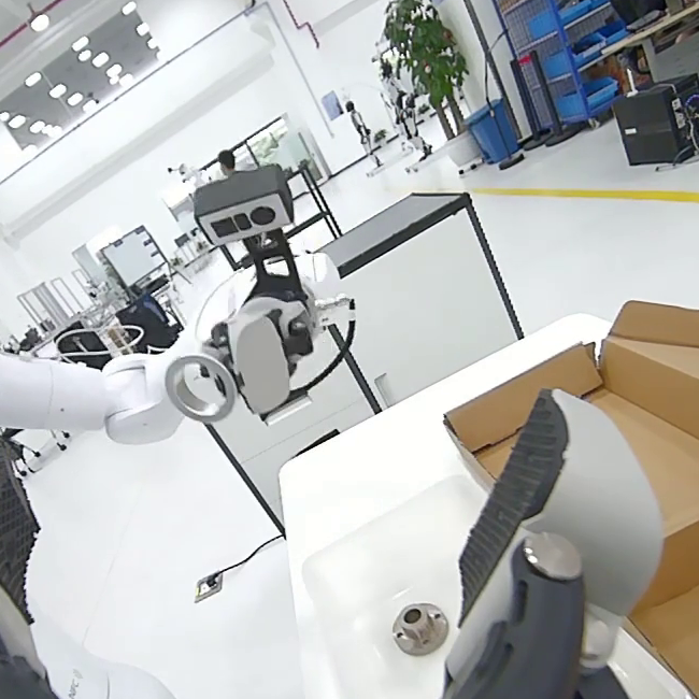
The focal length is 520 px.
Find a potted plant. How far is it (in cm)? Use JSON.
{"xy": [427, 48], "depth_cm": 415.9}
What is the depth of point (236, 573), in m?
1.947
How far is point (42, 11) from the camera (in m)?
5.417
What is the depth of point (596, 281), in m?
2.360
